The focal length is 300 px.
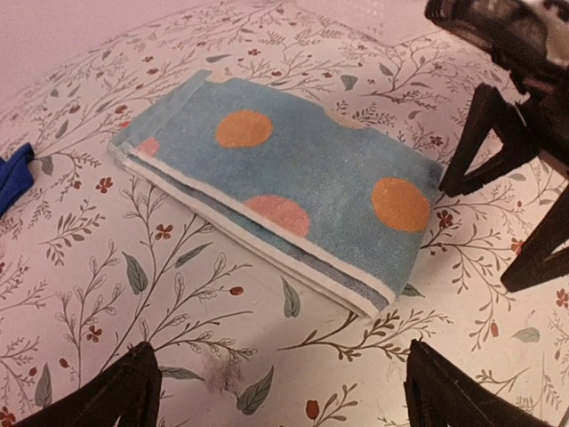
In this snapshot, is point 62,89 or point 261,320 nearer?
point 261,320

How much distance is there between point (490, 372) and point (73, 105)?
1.566 feet

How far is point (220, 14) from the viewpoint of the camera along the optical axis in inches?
16.45

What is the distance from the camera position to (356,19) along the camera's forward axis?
354mm

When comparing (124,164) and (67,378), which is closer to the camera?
(67,378)

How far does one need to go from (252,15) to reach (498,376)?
0.530 meters

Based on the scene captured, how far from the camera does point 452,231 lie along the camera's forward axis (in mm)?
204

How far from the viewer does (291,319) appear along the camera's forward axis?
17.2 cm

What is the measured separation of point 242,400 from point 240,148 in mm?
172

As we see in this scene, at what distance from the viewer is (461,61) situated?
1.163ft

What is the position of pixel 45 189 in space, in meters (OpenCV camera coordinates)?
(-0.221, -0.018, 0.225)

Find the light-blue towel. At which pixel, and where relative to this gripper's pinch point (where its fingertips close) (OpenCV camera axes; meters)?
[293,183], offset (0.008, -0.069, 0.114)

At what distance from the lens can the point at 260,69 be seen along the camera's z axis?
315 mm

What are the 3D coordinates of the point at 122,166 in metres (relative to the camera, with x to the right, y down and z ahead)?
(-0.139, -0.037, 0.237)

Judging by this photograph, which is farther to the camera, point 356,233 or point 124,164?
point 124,164

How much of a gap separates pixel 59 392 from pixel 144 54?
39.8cm

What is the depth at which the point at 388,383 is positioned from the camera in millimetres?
149

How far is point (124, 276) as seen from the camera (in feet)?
0.604
